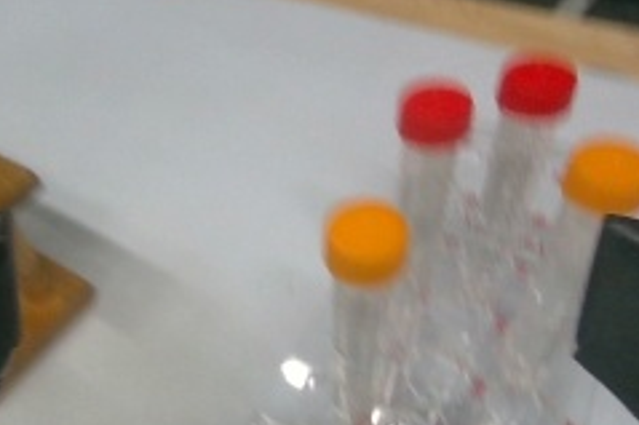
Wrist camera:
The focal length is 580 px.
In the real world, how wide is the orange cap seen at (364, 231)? 0.02 m.
